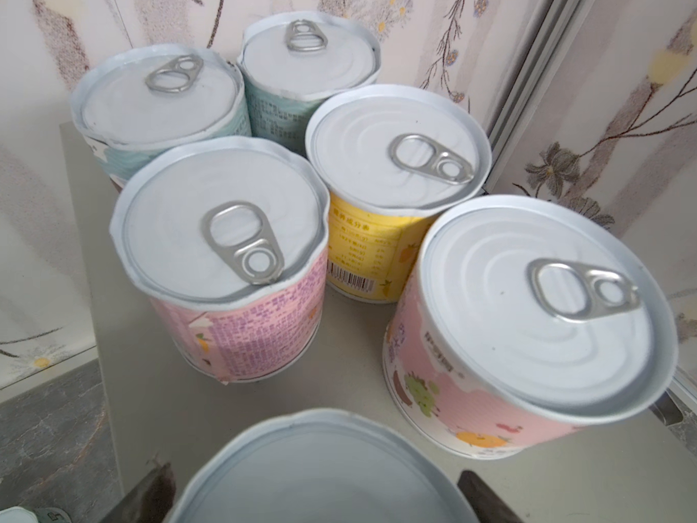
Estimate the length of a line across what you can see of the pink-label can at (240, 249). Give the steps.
Actual size ~ 7.0 cm
Edges: (154, 307), (327, 191)
Size in the image = sqrt((327 - 154)**2 + (307 - 191)**2) = 208 px
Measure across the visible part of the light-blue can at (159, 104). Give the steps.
Actual size ~ 7.3 cm
Edges: (84, 136), (239, 71)
Size in the image = sqrt((239 - 84)**2 + (136 - 71)**2) = 168 px
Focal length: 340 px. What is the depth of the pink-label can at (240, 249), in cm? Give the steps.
Depth = focal length * actual size / size in the image = 340 * 7.0 / 208 = 11.4 cm
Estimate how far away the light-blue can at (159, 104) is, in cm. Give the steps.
Depth = focal length * actual size / size in the image = 340 * 7.3 / 168 = 14.8 cm
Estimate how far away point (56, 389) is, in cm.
49.6
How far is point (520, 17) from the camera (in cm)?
53.2
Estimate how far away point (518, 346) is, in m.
0.099
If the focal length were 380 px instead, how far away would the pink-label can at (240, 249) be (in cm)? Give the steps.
Depth = focal length * actual size / size in the image = 380 * 7.0 / 208 = 12.8 cm
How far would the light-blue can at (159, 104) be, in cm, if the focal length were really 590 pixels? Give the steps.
Depth = focal length * actual size / size in the image = 590 * 7.3 / 168 = 25.6 cm
